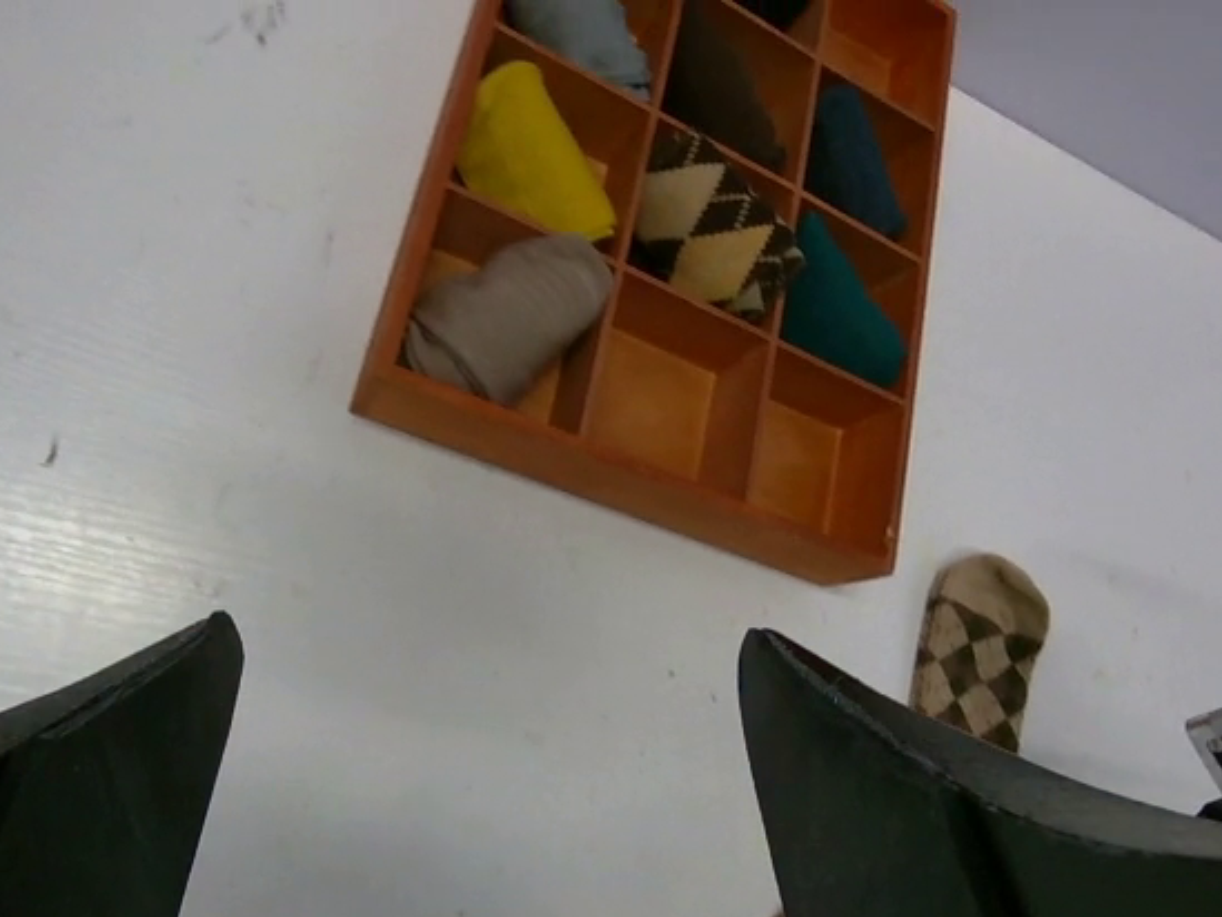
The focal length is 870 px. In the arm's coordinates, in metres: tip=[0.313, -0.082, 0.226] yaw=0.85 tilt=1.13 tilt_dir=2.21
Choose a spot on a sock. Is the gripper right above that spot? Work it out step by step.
Sock: at (987, 617)
Going straight down, the gripper lands at: (283, 686)
Offset right in the image: about 0.374 m
Offset up in the image: about 0.047 m
Image right, in the arm's axes = (cos(yaw), sin(yaw)) = (cos(0.85), sin(0.85)) = (0.660, 0.751)
Image up, in the arm's axes = (-sin(yaw), cos(yaw)) = (-0.751, 0.660)
Move = offset right * image right + offset up * image up = 0.374 * (0.660, 0.751) + 0.047 * (-0.751, 0.660) = (0.212, 0.312) m
Target = tip + move = (0.313, -0.082) + (0.212, 0.312) = (0.525, 0.230) m
Length of the move = sqrt(0.212^2 + 0.312^2) = 0.377 m
Lined up (within 0.02 m)? 0.377 >= 0.02, so no
